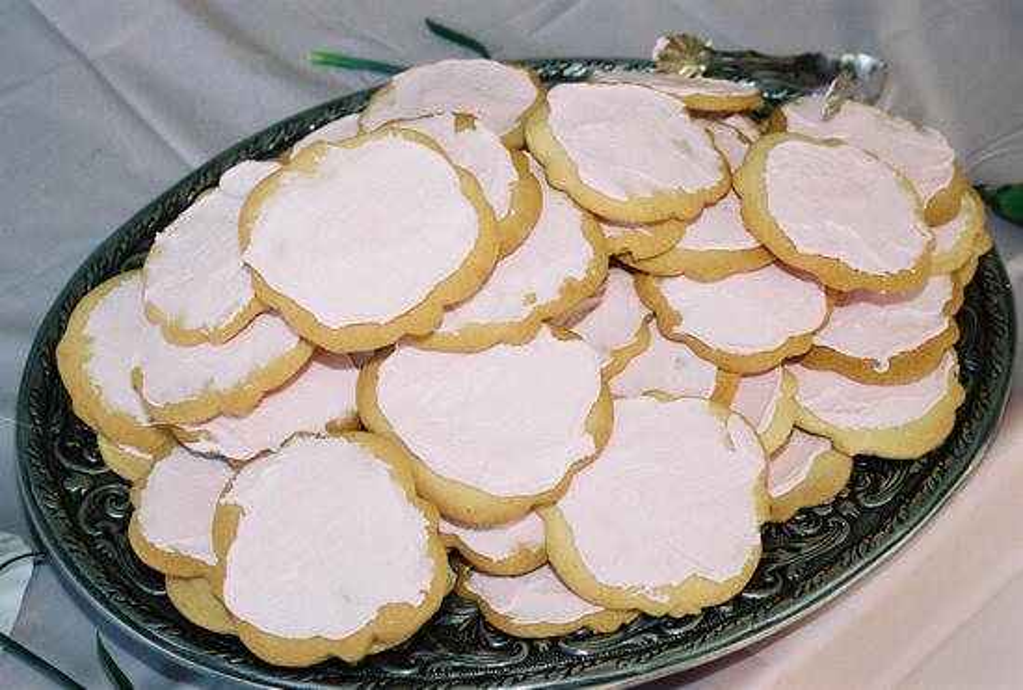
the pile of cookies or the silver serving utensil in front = the pile of cookies
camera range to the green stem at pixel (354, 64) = 781 mm
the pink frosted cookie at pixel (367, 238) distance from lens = 522 mm
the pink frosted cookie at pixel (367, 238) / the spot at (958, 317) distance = 223 mm
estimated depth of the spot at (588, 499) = 522 mm
